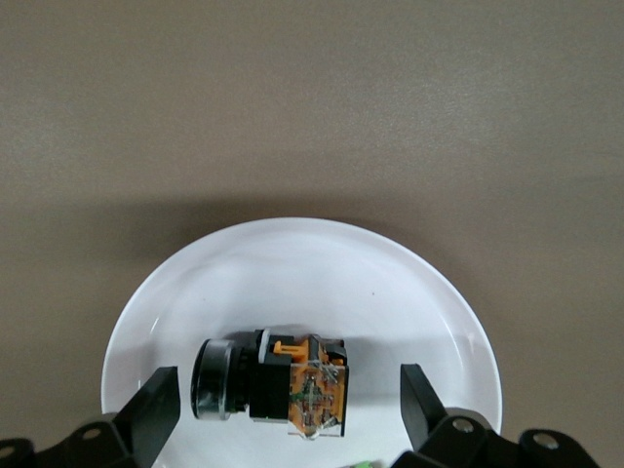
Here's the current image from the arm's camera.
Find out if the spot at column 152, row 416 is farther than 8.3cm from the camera Yes.
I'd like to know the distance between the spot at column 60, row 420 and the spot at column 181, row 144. 16.3cm.
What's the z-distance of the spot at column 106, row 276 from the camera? 18.7cm.
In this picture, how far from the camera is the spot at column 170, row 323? 18.6cm.
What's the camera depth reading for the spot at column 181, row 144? 17.5cm.
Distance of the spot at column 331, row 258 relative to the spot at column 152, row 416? 9.4cm.
